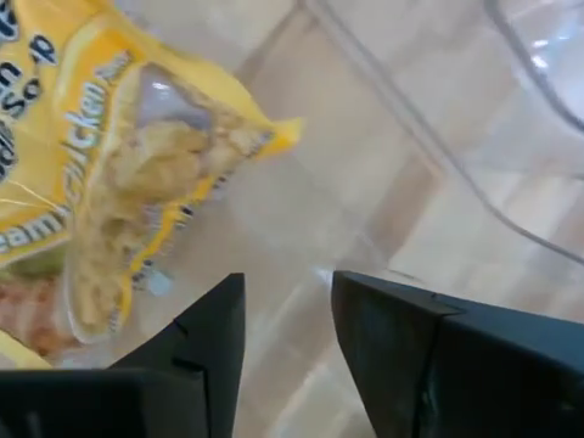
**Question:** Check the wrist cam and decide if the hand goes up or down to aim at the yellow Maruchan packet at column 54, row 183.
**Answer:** up

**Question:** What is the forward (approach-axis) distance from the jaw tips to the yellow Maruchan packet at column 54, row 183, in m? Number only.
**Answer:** 0.018

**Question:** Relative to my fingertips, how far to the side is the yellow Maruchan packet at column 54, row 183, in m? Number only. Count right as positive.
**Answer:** -0.069

